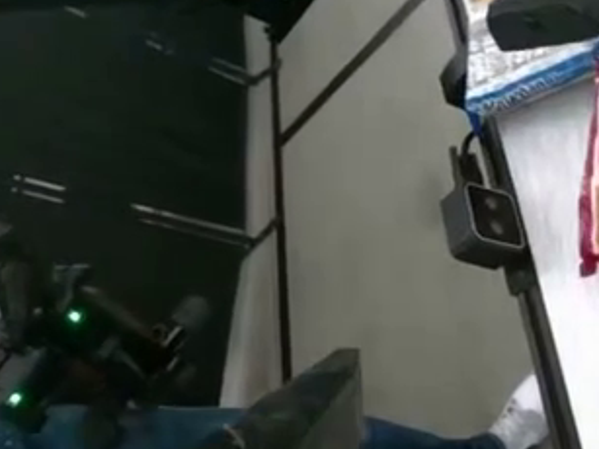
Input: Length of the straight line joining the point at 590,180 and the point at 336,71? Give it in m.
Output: 2.09m.
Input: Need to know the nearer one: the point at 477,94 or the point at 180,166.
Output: The point at 477,94.
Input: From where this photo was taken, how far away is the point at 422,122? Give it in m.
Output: 1.82m.
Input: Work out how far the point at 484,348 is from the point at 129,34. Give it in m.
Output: 2.09m.
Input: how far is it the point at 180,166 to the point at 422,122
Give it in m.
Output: 1.18m.
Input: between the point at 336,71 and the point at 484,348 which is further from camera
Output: The point at 336,71.
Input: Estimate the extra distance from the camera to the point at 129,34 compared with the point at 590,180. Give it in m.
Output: 2.50m.
